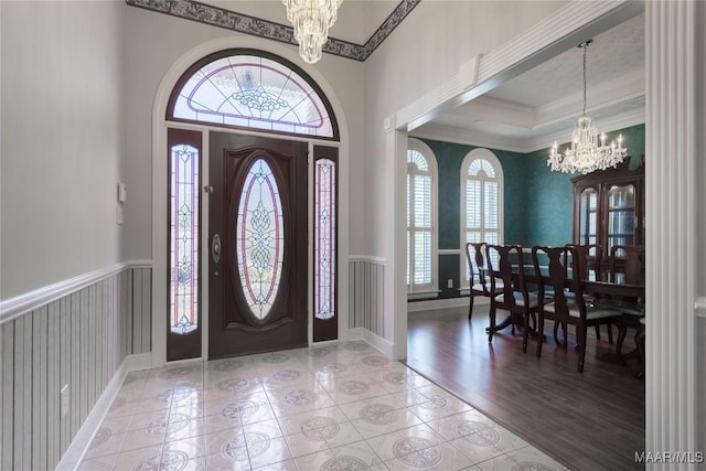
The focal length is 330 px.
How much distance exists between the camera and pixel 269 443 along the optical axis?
6.09ft

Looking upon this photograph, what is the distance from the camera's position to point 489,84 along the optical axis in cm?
220

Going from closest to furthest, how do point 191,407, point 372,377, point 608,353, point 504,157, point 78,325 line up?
point 78,325, point 191,407, point 372,377, point 608,353, point 504,157

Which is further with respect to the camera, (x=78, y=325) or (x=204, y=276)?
(x=204, y=276)

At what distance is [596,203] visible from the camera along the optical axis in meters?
4.67

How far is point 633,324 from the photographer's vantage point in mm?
3059

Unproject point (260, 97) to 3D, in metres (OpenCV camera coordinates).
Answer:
(-0.93, -1.39, 3.35)

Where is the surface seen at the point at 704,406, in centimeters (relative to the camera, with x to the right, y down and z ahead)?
(133, 65, 126)

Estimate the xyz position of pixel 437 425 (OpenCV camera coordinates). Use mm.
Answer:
(519, 1167, 2047)

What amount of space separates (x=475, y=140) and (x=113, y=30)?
16.5 ft

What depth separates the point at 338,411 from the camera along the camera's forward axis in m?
2.19

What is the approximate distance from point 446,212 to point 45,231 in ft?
16.4

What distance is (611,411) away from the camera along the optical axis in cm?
217

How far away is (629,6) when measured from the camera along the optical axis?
1.43 m

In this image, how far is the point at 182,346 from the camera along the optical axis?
9.89 ft

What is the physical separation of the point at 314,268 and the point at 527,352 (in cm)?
230

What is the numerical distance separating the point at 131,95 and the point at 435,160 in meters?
4.10

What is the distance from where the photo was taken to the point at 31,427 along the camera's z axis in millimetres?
1288

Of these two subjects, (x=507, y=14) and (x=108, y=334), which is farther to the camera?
(x=108, y=334)

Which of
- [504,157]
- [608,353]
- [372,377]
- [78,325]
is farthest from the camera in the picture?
[504,157]

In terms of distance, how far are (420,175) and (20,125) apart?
4715 millimetres

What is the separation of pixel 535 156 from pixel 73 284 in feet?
21.5

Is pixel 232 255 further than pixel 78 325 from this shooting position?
Yes
